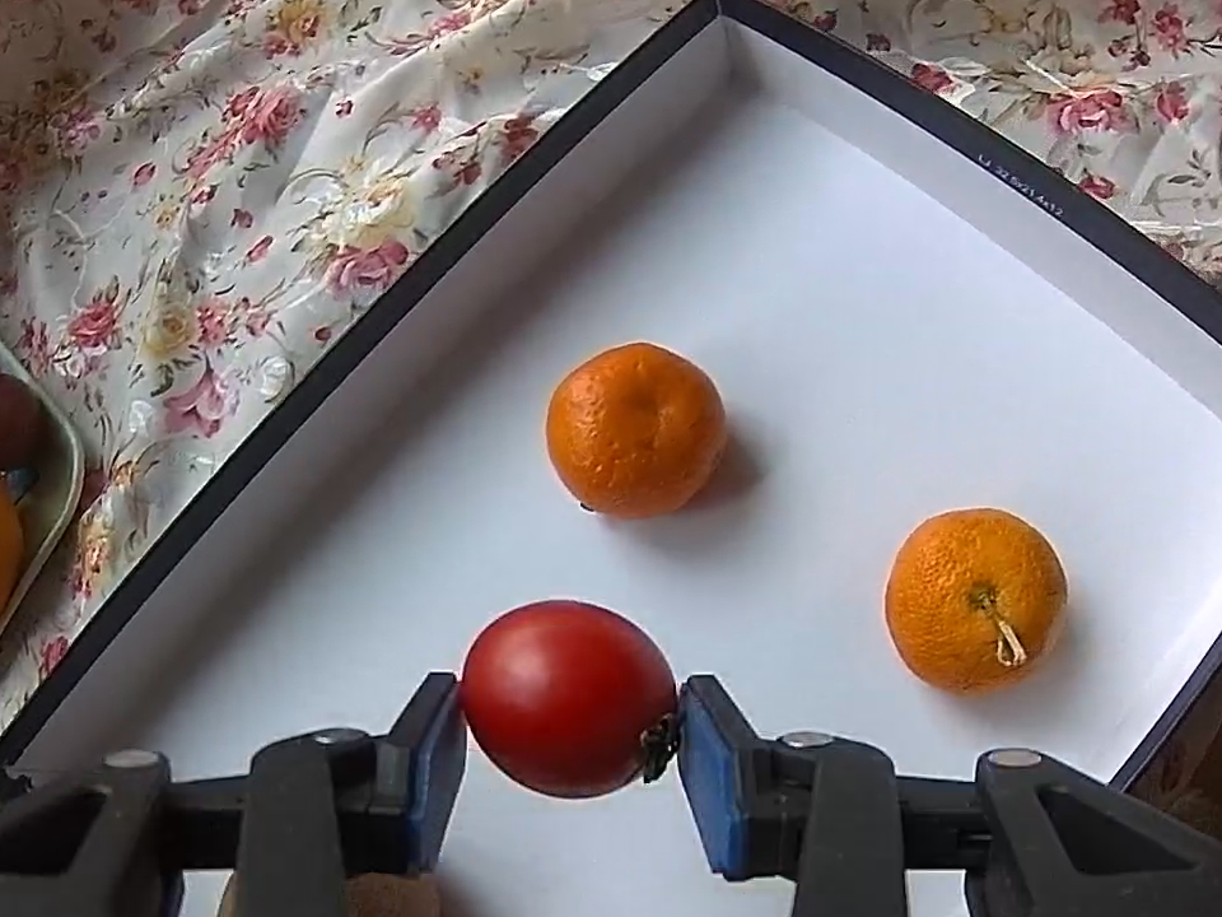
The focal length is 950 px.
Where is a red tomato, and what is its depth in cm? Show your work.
Position in the image: (567, 715)
Opposite edges: (568, 600), (568, 799)
Span in the image = 799 - 600 = 199 px
Real span ≈ 2.7 cm
Depth = focal length · real span / span in the image = 950 · 2.7 / 199 = 12.9 cm
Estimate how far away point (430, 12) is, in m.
0.334
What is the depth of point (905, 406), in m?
0.239
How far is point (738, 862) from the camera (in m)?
0.092
